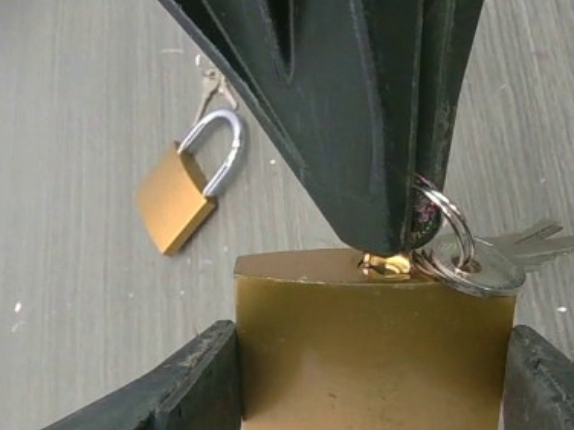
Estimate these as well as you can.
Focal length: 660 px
Compared with the large padlock at x=373, y=346, does the brass padlock at x=176, y=192 need the focus ring turned more toward infinity?

yes

If you traced a finger across the picture starting from its right side, would it hit the large padlock at x=373, y=346 after the brass padlock at x=176, y=192?

no

If a visual-servo error is the brass padlock at x=176, y=192's pixel position minus the large padlock at x=373, y=346's, does the x part of that error point right or left?

left

When a scanner sweeps this picture from top to bottom, does it reach the large padlock at x=373, y=346 later than the brass padlock at x=176, y=192?

yes

If the true camera distance of the brass padlock at x=176, y=192 were mistakenly recorded as the distance of the large padlock at x=373, y=346, would the recorded value for the large padlock at x=373, y=346 be too low or too high?

too high

